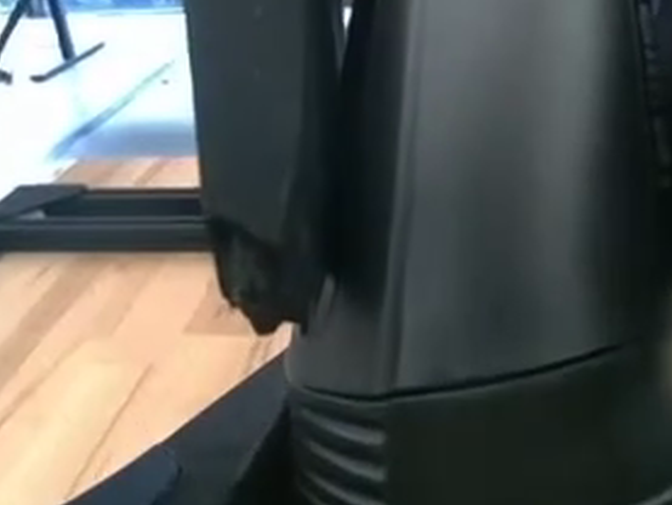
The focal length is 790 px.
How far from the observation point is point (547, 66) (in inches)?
2.41

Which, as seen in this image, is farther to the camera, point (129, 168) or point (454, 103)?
point (129, 168)

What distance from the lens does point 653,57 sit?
0.215 feet

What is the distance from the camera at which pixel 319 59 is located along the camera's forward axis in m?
0.059

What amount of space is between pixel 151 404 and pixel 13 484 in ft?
0.252

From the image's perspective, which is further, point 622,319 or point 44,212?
point 44,212

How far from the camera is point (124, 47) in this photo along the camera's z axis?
4.532 m

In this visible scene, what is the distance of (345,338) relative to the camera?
0.069 meters

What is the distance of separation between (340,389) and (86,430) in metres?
0.388

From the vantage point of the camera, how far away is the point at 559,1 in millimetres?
61

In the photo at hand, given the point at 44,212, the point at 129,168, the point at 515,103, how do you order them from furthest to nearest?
the point at 129,168, the point at 44,212, the point at 515,103

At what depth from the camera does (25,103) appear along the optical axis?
3.904 meters

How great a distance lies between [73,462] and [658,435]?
1.251 ft

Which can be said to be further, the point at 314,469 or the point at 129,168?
the point at 129,168

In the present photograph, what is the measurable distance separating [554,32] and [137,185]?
2.206 feet

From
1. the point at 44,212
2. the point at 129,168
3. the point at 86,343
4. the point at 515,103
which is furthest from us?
the point at 129,168

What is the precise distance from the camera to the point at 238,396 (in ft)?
0.287

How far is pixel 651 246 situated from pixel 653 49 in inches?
0.68

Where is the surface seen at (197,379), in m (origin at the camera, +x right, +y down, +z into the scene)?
(-0.077, 0.072, 0.455)

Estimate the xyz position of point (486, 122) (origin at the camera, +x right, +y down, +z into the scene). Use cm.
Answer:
(1.2, -1.0, 6.2)

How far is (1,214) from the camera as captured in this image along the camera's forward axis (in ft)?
2.141

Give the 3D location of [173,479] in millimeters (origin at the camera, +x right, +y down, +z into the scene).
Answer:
(-14, 19, 68)
